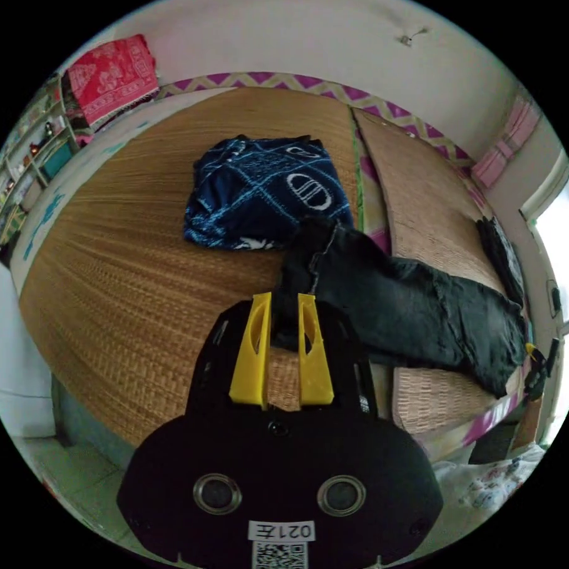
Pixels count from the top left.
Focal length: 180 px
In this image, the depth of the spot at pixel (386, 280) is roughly 300 mm.
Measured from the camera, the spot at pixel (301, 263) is 273 mm away.
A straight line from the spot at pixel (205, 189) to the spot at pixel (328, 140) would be 532 mm long.
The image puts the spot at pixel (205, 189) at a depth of 268 mm.
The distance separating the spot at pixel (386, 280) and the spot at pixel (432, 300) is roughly 144 mm.
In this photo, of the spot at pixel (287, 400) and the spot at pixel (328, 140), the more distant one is the spot at pixel (328, 140).
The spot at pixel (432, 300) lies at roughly 311 mm from the camera.
